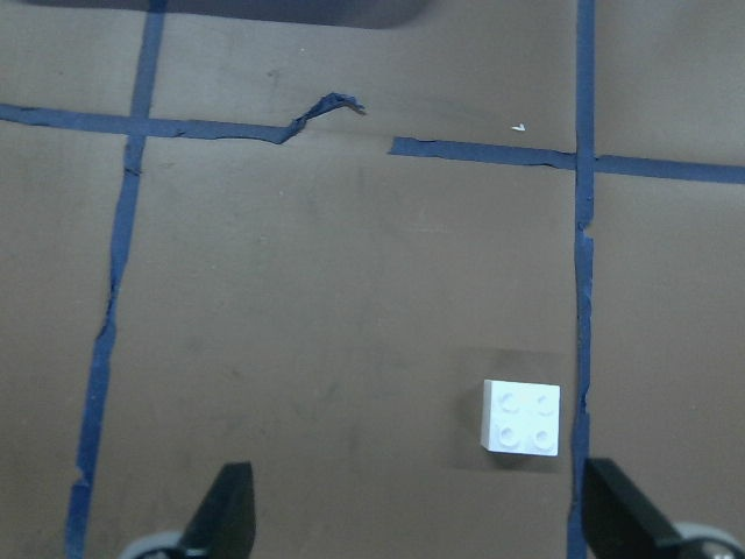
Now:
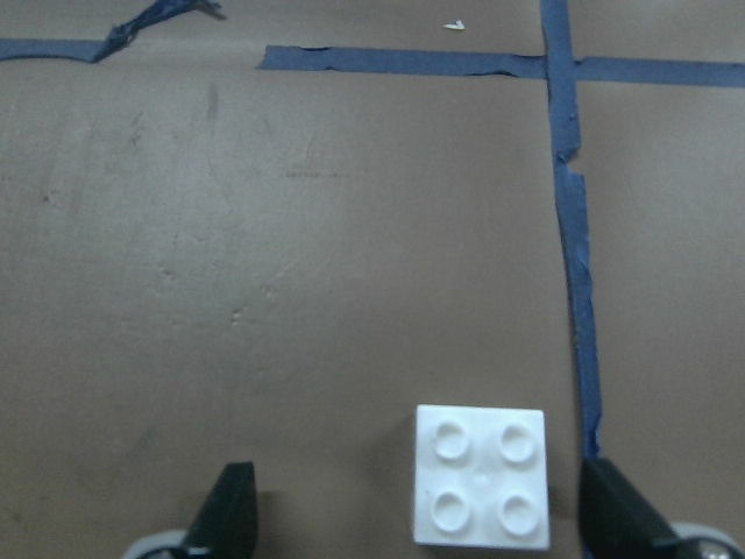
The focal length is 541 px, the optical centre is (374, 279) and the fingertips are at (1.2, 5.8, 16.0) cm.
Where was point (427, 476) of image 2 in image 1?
[496, 418]
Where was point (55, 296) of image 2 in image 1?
[273, 304]
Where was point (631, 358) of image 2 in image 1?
[610, 355]
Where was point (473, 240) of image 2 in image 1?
[522, 278]
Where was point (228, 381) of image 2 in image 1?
[378, 359]
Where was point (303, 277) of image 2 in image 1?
[421, 297]
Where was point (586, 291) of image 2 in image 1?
[587, 314]
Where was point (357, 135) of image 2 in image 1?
[454, 204]
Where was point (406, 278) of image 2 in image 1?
[482, 300]
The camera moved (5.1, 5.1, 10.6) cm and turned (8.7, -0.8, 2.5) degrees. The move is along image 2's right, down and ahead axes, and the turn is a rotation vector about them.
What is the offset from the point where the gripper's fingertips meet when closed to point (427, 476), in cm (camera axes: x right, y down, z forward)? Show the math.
Match in image 1: (496, 418)
Lens distortion: small
Corrected for the turn = (496, 418) rotated by (-8.7, 0.8, -2.5) degrees = (519, 504)
Parallax in x = 519 - 427 = 92 px
Pixels from centre = 519 - 374 = 145 px
Depth = (focal length · move right - pixels from centre · move ahead) / parallax = (541 · 5.1 - 145 · 10.6) / 92 = (2759.1 - 1537) / 92 = 1222.1 / 92 = 13.3 cm
Right of the camera = (x - centre x) · depth / focal length = (427 - 374) · 13.3 / 541 = 1.3 cm
Down from the camera = (y - centre y) · depth / focal length = (476 - 279) · 13.3 / 541 = 4.8 cm
From the fingertips = (right, down, depth) - fingertips = (1.3, 4.8, 13.3) - (1.2, 5.8, 16.0) = (0.1, -1.0, -2.7) cm
Between the fingers? maybe
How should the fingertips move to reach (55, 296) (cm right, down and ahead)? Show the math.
Match in image 1: (273, 304)
Lens distortion: small
Corrected for the turn = (273, 304) rotated by (-8.7, 0.8, -2.5) degrees = (282, 392)
Parallax in x = 282 - 55 = 227 px
Pixels from centre = 282 - 374 = -92 px
Depth = (focal length · move right - pixels from centre · move ahead) / parallax = (541 · 5.1 - (-92) · 10.6) / 227 = (2759.1 - (-975.2)) / 227 = 3734.3 / 227 = 16.5 cm
Right of the camera = (x - centre x) · depth / focal length = (55 - 374) · 16.5 / 541 = -9.7 cm
Down from the camera = (y - centre y) · depth / focal length = (296 - 279) · 16.5 / 541 = 0.5 cm
From the fingertips = (right, down, depth) - fingertips = (-9.7, 0.5, 16.5) - (1.2, 5.8, 16.0) = (-10.9, -5.3, 0.5) cm
Between the fingers? no
